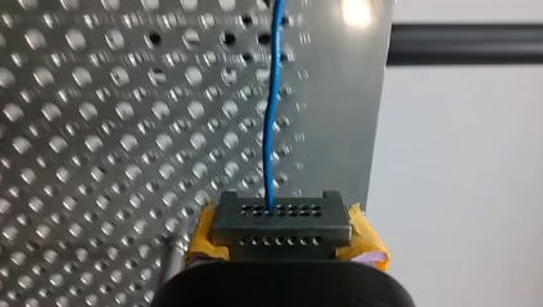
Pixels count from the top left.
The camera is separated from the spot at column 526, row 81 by 0.282 m.
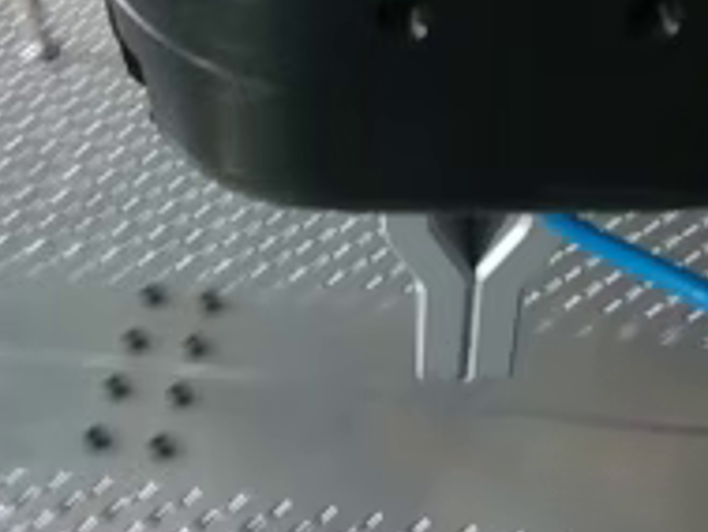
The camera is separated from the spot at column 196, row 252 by 0.595 m.
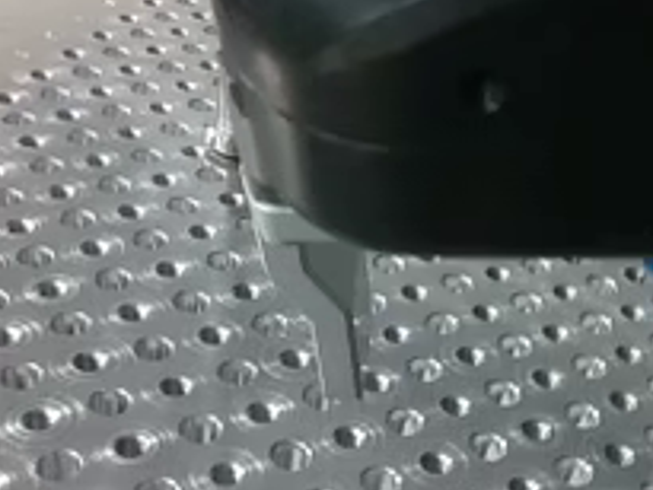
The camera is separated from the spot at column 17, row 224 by 0.266 m.
